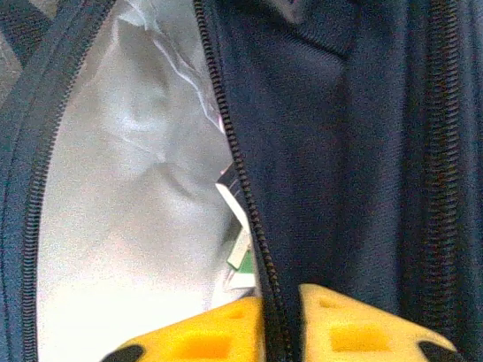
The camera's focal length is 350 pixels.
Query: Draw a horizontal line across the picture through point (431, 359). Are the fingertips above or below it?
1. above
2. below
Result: 1
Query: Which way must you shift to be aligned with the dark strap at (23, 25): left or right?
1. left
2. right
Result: 1
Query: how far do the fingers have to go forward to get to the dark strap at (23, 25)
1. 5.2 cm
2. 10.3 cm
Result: 2
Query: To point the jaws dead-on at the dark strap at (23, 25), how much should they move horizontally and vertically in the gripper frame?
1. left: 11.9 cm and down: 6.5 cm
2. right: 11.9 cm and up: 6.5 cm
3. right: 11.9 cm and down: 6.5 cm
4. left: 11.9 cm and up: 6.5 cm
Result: 4
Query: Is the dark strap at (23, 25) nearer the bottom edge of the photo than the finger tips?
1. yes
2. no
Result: 2
